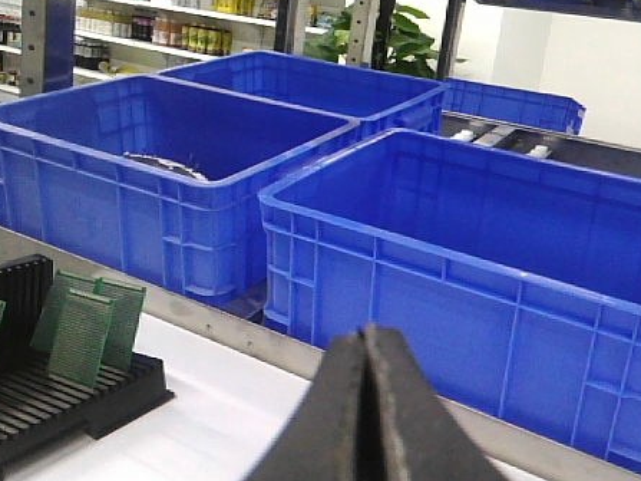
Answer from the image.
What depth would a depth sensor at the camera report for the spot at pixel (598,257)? 85.0 centimetres
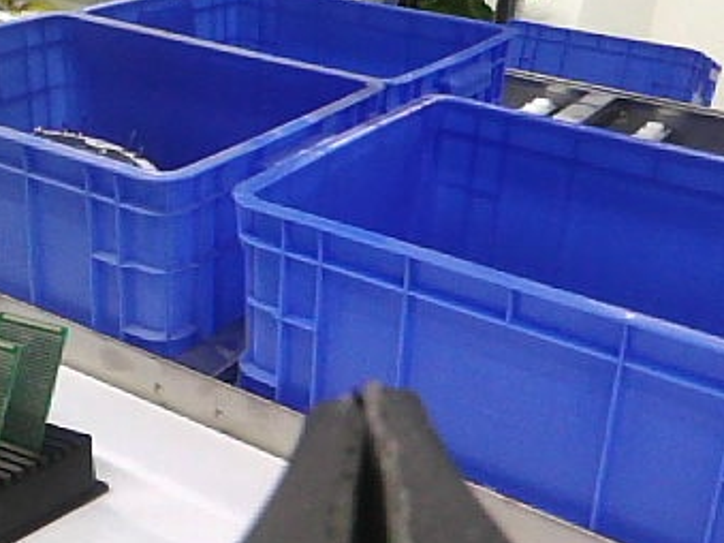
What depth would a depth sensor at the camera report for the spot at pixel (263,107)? 105.5 centimetres
